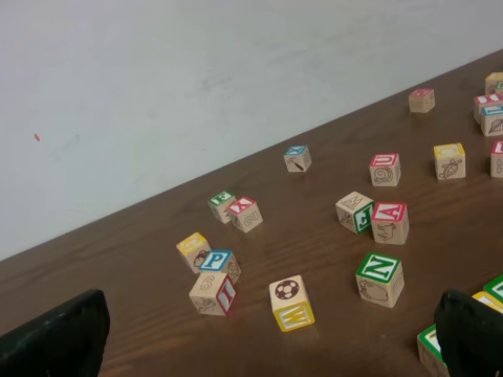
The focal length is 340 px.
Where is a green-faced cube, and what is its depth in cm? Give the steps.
Location: (378, 275)
Edge pixels: (356, 272), (403, 286)
Span in the image = sqrt((403 - 356)^2 + (286 - 272)^2) = 49 px
Physical span ≈ 4.2 cm
Distance from the camera = focal length * physical span / span in the image = 340 * 4.2 / 49 = 29.1 cm
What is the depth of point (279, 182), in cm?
51.4
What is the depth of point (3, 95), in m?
0.493
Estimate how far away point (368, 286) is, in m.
0.278
